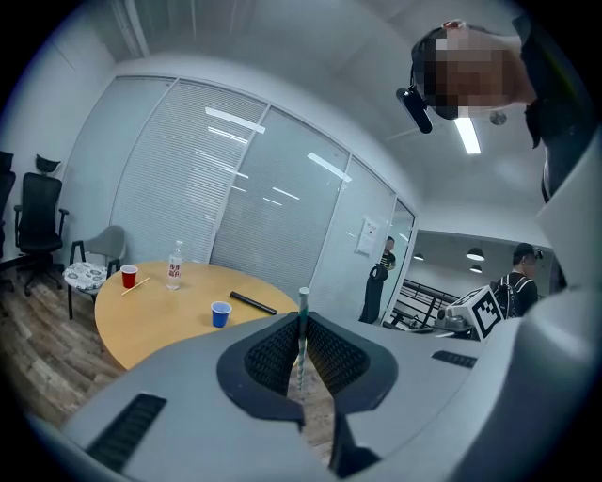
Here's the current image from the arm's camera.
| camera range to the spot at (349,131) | 5.0 ft |
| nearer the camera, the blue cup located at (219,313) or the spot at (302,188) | The blue cup located at (219,313) |
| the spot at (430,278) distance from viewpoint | 11.3 ft |
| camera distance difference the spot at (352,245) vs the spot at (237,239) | 1.8 ft |
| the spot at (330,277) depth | 5.5 ft |
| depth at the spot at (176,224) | 3.2 ft |
